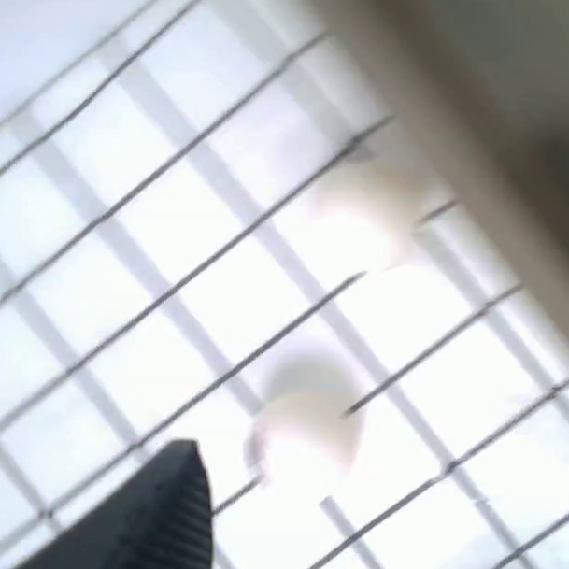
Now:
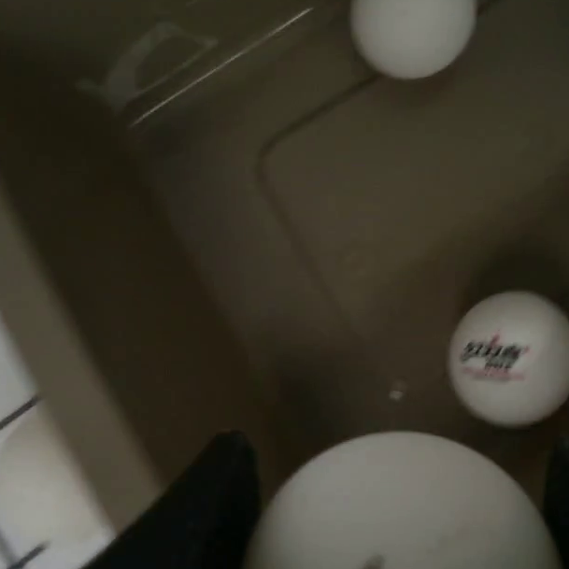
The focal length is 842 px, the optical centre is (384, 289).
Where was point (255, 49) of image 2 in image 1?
out of view
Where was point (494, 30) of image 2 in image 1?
out of view
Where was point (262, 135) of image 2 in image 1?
out of view
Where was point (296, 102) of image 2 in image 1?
out of view
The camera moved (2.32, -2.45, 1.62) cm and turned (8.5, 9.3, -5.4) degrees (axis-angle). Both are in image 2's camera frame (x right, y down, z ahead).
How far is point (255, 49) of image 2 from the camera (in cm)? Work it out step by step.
Same point in image 1: out of view, so can't triangulate
Estimated depth ~ 30.0 cm
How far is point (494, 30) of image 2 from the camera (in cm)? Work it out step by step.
Same point in image 1: out of view, so can't triangulate
Estimated depth ~ 30.3 cm
